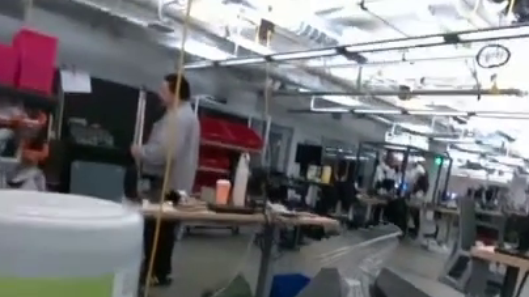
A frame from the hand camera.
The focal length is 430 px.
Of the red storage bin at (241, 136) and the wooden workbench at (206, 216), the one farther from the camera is the red storage bin.
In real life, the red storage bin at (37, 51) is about 24.3 centimetres long.
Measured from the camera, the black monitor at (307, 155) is 527.4 centimetres away.
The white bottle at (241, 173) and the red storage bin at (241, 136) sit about 164.0 centimetres from each other.
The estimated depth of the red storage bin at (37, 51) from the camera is 182.2 centimetres.
